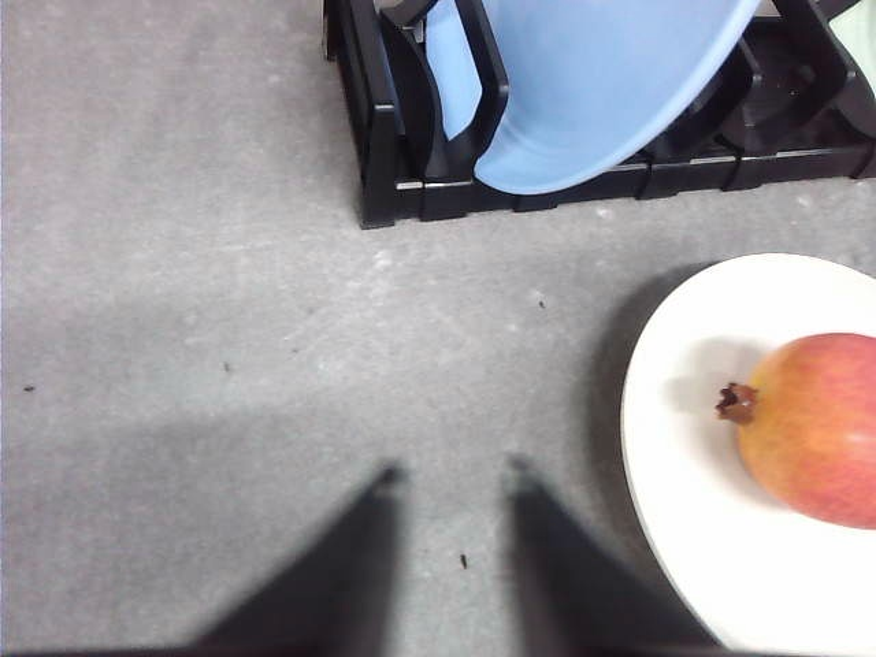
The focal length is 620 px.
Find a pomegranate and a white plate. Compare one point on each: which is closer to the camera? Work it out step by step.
Pomegranate: pixel (804, 411), depth ≈ 23.6 cm
White plate: pixel (780, 581), depth ≈ 26.3 cm
Comparison: 23.6 < 26.3
Closer: pomegranate
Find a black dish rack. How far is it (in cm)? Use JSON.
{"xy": [786, 112], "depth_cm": 34.7}
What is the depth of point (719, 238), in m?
0.343
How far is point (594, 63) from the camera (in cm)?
27.1
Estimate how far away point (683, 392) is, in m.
0.293
